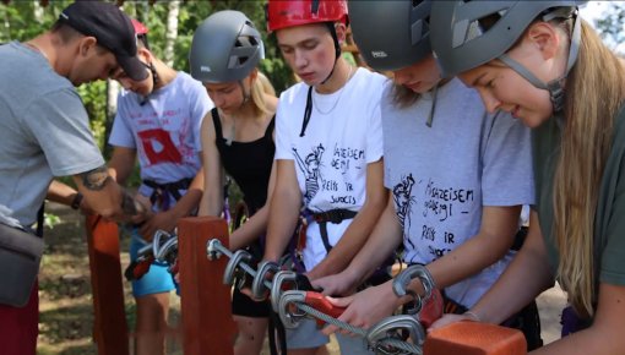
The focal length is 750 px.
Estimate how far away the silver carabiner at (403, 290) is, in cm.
194.4
